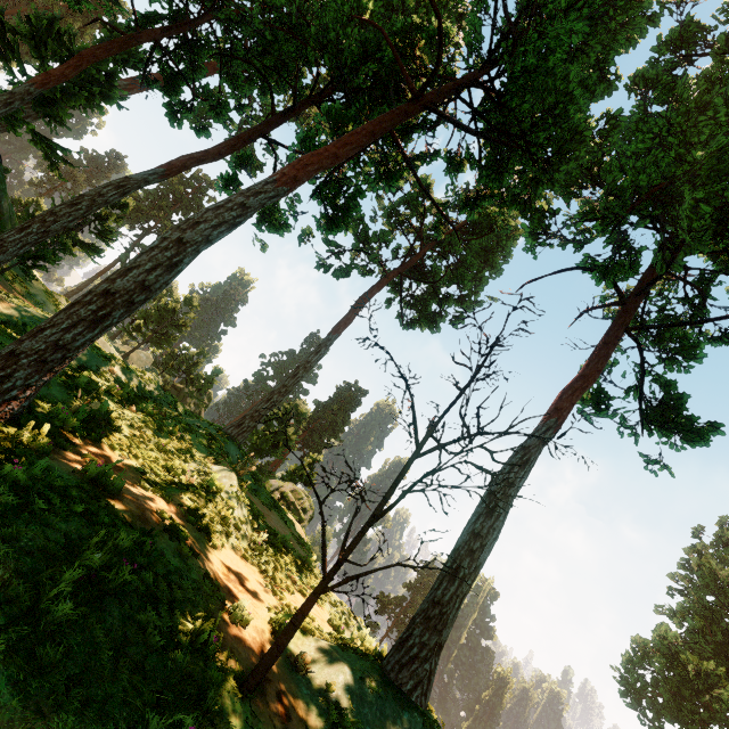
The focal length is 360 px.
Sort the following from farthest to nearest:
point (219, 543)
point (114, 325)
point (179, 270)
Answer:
1. point (219, 543)
2. point (179, 270)
3. point (114, 325)

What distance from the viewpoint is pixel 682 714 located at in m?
28.9

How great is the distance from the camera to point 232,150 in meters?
16.9

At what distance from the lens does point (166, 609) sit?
495cm

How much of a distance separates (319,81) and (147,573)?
2133 inches

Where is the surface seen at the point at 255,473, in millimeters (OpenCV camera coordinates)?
(-5078, 5078, 17016)

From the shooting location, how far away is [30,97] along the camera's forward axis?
1316 centimetres

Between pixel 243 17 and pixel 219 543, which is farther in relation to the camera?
pixel 243 17

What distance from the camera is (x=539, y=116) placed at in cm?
1205

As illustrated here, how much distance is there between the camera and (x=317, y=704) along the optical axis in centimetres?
617

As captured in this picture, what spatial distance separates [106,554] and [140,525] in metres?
1.81

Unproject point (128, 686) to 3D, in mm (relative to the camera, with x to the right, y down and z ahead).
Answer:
(-2444, 3328, 3770)

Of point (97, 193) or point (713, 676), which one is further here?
point (713, 676)

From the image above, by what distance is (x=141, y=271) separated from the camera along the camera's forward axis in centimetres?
726

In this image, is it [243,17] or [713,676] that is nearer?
[243,17]

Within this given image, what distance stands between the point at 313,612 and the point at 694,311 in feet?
62.7

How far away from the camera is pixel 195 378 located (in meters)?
38.8

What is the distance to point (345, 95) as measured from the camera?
691 inches

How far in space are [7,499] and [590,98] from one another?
63.0ft

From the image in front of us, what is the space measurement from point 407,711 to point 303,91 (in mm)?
25450

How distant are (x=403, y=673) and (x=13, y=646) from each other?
679 centimetres

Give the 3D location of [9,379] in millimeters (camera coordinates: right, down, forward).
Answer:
(-5955, 258, 6117)

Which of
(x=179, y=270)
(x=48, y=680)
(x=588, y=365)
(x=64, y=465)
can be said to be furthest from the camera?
(x=588, y=365)
